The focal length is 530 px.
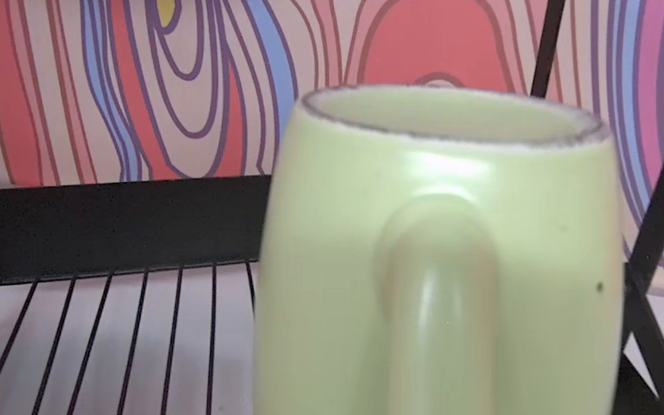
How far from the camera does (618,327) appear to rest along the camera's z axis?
87 mm

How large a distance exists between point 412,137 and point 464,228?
0.050ft

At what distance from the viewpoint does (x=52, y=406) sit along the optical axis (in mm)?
241

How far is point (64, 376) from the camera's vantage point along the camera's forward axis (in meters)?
0.257

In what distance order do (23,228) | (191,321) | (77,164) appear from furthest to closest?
1. (77,164)
2. (23,228)
3. (191,321)

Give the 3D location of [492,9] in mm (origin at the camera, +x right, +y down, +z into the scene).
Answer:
(99, -109, 330)

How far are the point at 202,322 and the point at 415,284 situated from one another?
23.2 centimetres

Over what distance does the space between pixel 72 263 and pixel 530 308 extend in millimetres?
288

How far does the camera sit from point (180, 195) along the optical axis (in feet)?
1.010

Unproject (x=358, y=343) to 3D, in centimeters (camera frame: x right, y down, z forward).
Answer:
(0.4, 2.0, 8.1)

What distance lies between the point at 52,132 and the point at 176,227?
0.209 meters

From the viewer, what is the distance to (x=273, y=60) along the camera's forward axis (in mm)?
386

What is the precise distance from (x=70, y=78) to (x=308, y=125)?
0.399 meters

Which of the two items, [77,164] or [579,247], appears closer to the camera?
[579,247]

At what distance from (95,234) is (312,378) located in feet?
0.824

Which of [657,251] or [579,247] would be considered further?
[657,251]

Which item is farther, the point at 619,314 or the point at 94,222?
the point at 94,222

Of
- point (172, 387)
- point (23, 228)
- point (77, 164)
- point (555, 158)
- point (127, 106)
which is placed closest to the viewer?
point (555, 158)

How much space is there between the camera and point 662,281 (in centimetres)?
35.2

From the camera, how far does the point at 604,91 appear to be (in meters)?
0.325

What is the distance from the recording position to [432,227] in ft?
0.234

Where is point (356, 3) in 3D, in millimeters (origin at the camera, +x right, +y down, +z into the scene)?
(19, -114, 355)

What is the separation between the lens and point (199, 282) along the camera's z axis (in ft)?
1.018
